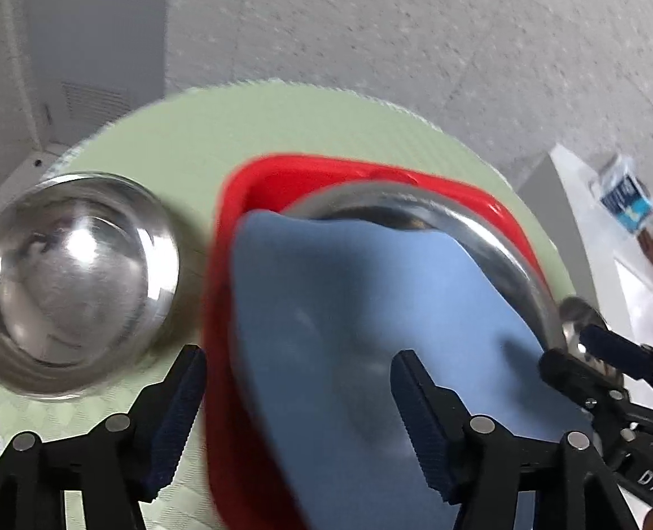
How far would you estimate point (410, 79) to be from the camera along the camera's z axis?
899 mm

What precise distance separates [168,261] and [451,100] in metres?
0.965

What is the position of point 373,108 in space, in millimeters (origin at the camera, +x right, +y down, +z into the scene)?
(72, -229, 483)

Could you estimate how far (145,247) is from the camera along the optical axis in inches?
9.81

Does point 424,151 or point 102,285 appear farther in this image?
point 424,151

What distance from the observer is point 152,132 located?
1.102 ft

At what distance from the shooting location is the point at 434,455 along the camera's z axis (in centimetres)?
7.4

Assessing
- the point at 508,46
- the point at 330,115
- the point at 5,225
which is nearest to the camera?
the point at 5,225

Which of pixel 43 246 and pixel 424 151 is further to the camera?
pixel 424 151

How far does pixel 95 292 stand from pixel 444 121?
3.398 ft

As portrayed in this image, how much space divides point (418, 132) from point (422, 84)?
21.60 inches

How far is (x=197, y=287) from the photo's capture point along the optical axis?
27.4 centimetres

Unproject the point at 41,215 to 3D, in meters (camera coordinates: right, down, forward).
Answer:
(-0.239, -0.040, 0.226)

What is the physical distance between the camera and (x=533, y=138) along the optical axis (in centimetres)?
94.0

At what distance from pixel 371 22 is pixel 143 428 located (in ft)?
3.278

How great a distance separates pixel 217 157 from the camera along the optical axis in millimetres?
347

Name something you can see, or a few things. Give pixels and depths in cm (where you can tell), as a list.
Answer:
- red tray (223, 322)
- steel bowl (71, 277): 23.6 cm
- blue plate (353, 339)

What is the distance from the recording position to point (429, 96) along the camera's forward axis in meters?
0.928
